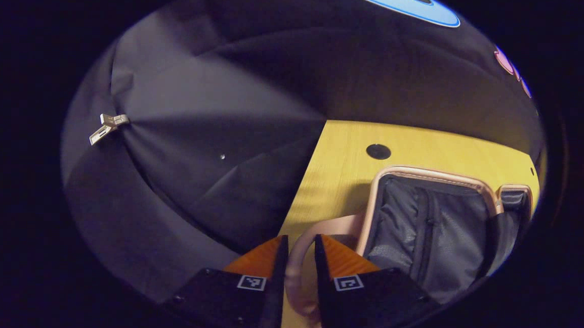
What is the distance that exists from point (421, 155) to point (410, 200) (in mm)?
203

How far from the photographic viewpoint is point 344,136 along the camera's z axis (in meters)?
0.39

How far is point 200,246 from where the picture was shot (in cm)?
30.9

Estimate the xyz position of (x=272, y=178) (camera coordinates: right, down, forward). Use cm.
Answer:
(-5.4, 4.4, 44.3)

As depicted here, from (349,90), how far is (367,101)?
5.5 centimetres

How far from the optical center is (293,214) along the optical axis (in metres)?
0.25

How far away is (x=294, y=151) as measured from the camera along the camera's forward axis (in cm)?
45.2

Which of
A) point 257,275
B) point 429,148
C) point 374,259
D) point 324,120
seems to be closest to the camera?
point 257,275

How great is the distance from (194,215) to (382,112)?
56.3 cm

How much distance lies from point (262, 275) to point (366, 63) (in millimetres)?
366

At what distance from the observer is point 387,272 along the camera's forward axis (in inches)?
2.27

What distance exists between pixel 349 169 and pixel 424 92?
269 millimetres

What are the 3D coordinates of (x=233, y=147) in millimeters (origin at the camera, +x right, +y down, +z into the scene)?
(-148, -47, 385)

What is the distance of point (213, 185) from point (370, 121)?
0.47 m

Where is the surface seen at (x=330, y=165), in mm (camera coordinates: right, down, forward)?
(78, 4, 326)

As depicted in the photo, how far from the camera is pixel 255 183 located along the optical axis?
43.4cm

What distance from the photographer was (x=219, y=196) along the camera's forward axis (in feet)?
1.30

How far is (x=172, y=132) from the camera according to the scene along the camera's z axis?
0.28m

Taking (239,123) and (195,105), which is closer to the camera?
(195,105)

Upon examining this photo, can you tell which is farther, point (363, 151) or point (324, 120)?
point (324, 120)

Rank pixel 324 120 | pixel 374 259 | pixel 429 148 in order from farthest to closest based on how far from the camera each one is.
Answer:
pixel 324 120 → pixel 429 148 → pixel 374 259

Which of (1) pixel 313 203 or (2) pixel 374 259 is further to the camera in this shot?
(1) pixel 313 203

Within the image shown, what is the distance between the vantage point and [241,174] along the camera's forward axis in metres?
0.42
